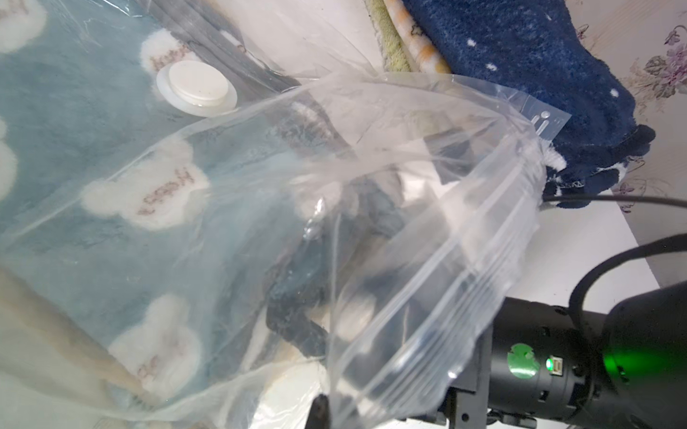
- the white valve located at (196,88) compared to the surface at (212,23), nearer: The white valve located at (196,88)
- nearer the camera, the surface at (507,28) or the surface at (113,67): The surface at (113,67)
- the surface at (124,60) z-depth: 228 mm
- d(the surface at (212,23), the white valve located at (196,88)): 113 mm
- sensor-to-surface at (629,55) distance: 532 mm
- the surface at (604,360) camera depth: 155 mm
- lens-to-surface at (610,334) distance: 156 mm
